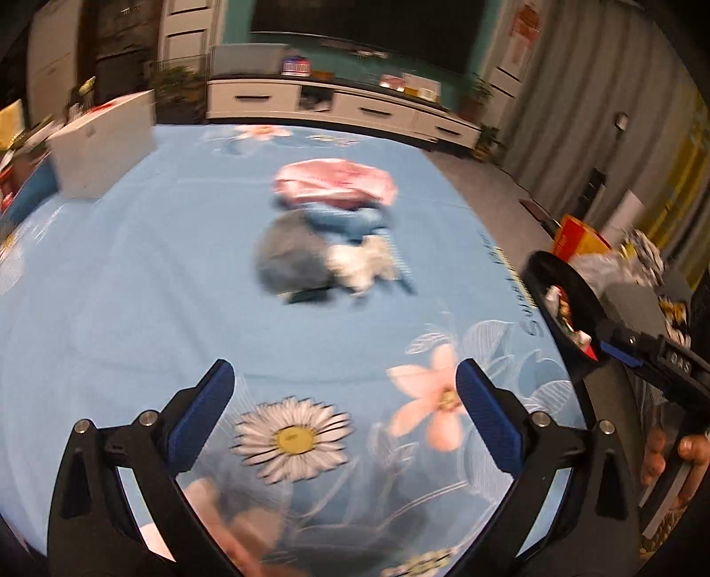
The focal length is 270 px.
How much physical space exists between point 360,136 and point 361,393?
0.534m

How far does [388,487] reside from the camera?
0.457 ft

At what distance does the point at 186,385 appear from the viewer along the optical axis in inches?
6.14

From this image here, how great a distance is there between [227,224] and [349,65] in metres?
2.022

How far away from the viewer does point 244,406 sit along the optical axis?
158mm

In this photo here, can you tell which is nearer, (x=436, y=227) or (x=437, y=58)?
(x=436, y=227)

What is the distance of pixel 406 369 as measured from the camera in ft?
0.661

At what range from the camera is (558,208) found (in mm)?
1694

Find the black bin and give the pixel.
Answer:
(577, 310)

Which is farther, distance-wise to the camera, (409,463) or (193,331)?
(193,331)

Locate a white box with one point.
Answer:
(104, 141)

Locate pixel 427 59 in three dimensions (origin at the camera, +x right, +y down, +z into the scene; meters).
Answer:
(0.642, -1.739, 1.491)

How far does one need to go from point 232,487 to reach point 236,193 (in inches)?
12.25

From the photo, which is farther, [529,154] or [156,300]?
[529,154]

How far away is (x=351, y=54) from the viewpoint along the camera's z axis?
1474 millimetres

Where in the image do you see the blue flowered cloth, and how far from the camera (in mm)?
(132, 288), 192 mm

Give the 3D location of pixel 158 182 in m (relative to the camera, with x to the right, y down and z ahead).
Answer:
(-0.265, -0.146, 0.303)

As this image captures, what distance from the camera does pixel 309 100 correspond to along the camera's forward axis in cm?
154.4

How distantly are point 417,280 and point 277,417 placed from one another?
186 mm

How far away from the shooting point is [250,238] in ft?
0.859
